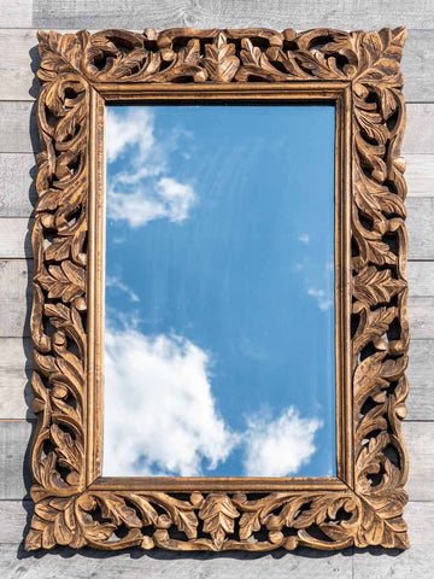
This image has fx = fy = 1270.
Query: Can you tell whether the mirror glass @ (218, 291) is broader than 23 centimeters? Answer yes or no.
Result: Yes
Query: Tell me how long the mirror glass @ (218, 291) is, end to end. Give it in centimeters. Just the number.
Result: 71
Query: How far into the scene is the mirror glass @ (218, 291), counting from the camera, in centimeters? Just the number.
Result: 244
